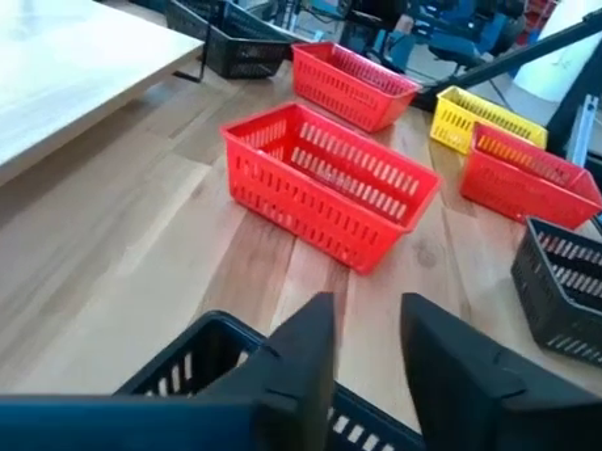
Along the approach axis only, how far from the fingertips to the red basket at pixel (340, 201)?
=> 18.2 cm.
